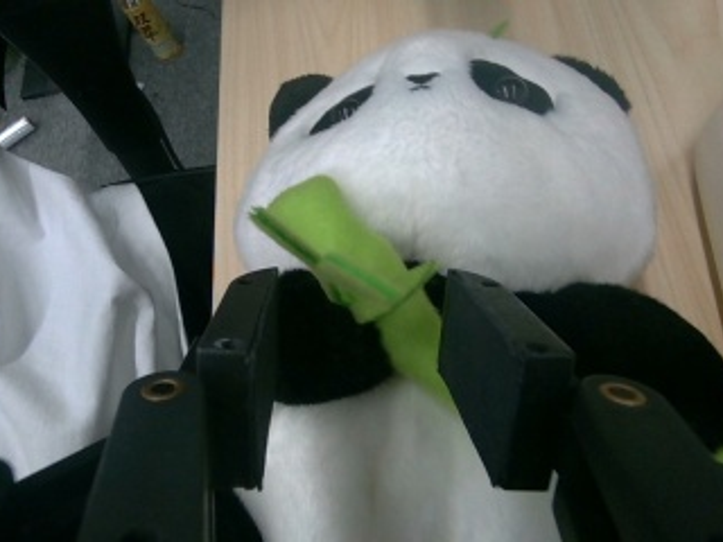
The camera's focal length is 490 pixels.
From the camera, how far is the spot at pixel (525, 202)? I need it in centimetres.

Its depth is about 12.9 centimetres.

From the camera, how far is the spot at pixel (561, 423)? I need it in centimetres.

Its depth is about 7.1 centimetres.

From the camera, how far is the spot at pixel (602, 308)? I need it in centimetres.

Its depth is about 11.2 centimetres.

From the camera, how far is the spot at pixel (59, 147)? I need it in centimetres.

Its depth is about 110.1 centimetres.

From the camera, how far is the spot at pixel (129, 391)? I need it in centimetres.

Its depth is about 6.7 centimetres.

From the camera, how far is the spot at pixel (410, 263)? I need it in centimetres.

Its depth is about 13.1 centimetres.

